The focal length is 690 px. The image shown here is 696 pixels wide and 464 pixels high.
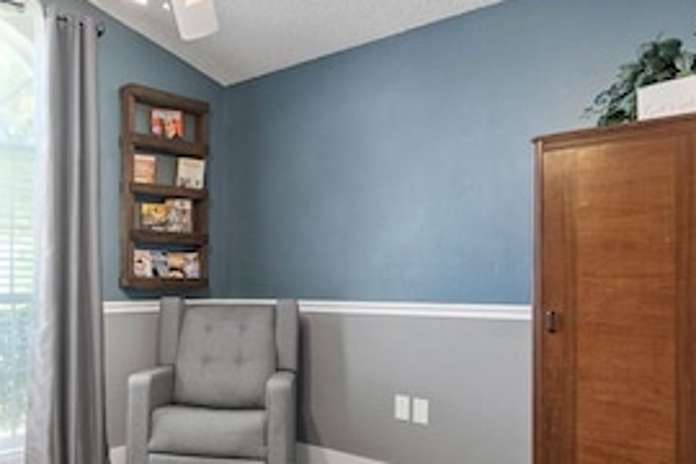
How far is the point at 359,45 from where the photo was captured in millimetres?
3750

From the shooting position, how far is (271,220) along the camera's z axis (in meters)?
4.04

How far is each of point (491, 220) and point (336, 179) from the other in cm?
89

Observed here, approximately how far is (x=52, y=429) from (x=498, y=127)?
2476 mm

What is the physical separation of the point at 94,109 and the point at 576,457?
258 centimetres

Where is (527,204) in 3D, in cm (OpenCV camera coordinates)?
(71, -10, 317)

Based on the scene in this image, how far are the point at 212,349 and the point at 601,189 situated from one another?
6.12 ft

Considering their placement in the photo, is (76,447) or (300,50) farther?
(300,50)

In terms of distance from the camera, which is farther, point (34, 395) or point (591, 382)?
point (34, 395)

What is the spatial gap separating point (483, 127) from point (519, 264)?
25.1 inches

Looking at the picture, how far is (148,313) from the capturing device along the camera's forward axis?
366 centimetres

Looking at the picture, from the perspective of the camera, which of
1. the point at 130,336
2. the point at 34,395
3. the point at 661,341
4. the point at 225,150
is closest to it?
the point at 661,341

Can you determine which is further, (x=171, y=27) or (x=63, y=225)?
(x=171, y=27)

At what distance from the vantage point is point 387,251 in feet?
11.7

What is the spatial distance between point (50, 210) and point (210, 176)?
125 cm

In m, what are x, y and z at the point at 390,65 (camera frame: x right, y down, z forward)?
(0.17, -0.82, 3.64)

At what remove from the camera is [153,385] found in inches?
119

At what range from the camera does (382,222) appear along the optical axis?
11.8 feet

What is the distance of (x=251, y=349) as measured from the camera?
3.40 m

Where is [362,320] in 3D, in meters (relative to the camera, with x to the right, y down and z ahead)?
(0.04, 0.46, 3.61)

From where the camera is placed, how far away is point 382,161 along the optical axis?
363 centimetres

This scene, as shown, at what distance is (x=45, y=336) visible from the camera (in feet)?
10.0

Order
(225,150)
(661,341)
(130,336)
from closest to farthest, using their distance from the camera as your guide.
(661,341)
(130,336)
(225,150)
